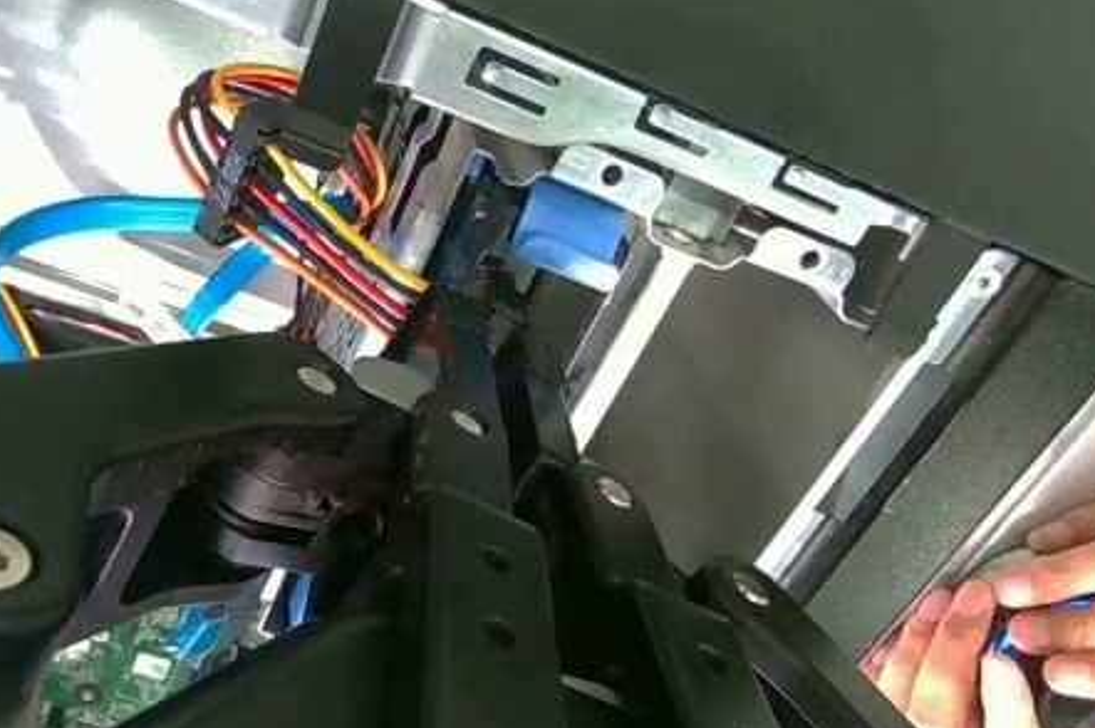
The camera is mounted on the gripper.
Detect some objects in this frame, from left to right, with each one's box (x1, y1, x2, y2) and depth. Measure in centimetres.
multicolored power cable: [168, 64, 426, 334]; 15.6 cm
blue plastic latch: [513, 178, 624, 292]; 15.0 cm

